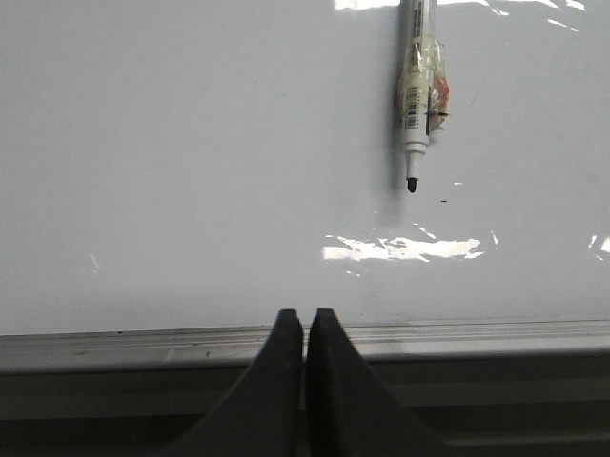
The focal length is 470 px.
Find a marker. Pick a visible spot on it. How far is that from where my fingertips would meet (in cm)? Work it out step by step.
Where the fingertips would meet: at (303, 342), depth ≈ 11.6 cm
Marker: at (416, 81), depth ≈ 25.4 cm
Forward = object depth - fingertip depth = 25.4 - 11.6 = 13.8 cm
Right of the fingertips ≈ 6.0 cm
Down from the fingertips ≈ -10.2 cm
Distance = sqrt(forward^2 + right^2 + down^2) = sqrt(13.8^2 + 6.0^2 + (-10.2)^2) = 18.2 cm
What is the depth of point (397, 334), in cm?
25.7
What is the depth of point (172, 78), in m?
0.28
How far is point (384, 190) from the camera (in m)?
0.27
